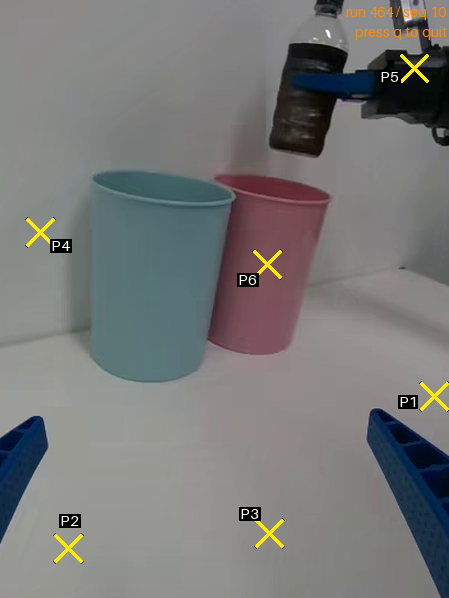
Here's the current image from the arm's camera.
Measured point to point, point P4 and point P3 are 15.6 inches apart.
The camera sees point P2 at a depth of 11.6 inches.
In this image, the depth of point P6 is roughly 20.8 inches.
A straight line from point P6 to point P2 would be 14.0 inches long.
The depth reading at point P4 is 19.6 inches.
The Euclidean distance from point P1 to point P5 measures 14.5 inches.
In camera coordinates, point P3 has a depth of 12.9 inches.
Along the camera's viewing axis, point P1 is 21.2 inches out.
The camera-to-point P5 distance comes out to 16.0 inches.
